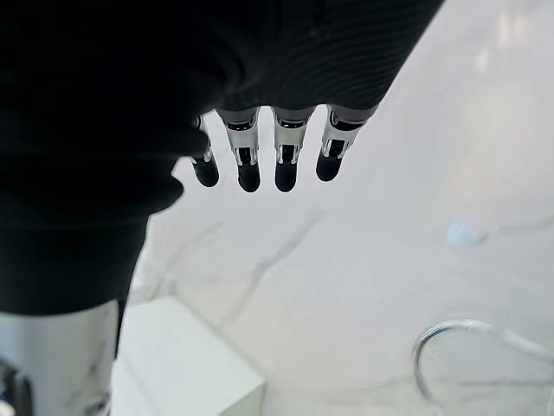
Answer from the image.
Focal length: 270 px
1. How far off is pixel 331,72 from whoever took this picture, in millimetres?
80 mm
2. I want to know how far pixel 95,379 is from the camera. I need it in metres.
0.067 m
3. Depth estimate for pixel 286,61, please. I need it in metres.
0.074 m
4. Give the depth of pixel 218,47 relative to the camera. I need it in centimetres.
6.2 cm
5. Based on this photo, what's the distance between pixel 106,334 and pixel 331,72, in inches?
3.6 in
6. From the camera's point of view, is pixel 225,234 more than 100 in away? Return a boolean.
false
